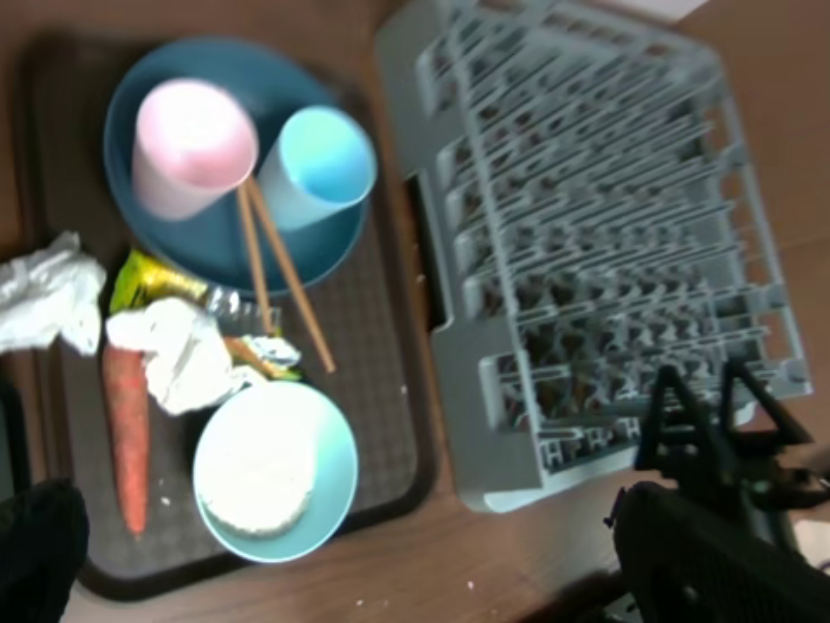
**Question:** In a mirror-image copy of this picture, where would the wooden chopstick at [317, 340] be relative to the white tissue at [28, 305]: left or right?
A) left
B) right
**Answer:** A

**Question:** Reading the camera's view from left to right, is the gripper reached after the white tissue at [28, 305]?
A) no
B) yes
**Answer:** B

**Question:** If image x increased to the left instead, would the x of the carrot at [125, 374] minus the x of the wooden chopstick at [317, 340] be positive or negative?
A) positive
B) negative
**Answer:** A

**Question:** Suppose a robot must pull the carrot at [125, 374], not push it, so it ends up further off-centre in the image. Which side of the carrot at [125, 374] should the gripper hold, left or right?
A) left
B) right
**Answer:** A

